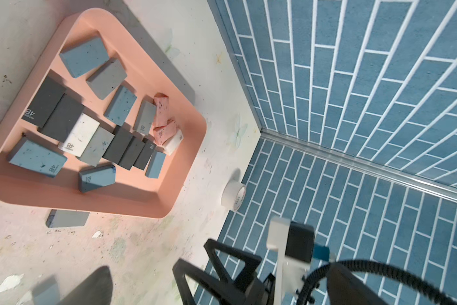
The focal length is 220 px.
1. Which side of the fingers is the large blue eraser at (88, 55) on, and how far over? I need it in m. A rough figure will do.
left: 0.14
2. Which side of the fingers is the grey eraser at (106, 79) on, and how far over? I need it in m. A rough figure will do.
left: 0.13
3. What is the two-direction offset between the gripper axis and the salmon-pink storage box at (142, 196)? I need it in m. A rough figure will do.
left: 0.13, down: 0.17
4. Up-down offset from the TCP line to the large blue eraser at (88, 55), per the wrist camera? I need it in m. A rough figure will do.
up: 0.06
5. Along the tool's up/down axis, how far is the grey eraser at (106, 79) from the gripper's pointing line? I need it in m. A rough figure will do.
up: 0.03
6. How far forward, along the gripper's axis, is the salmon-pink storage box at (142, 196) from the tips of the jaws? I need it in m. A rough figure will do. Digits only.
0.25
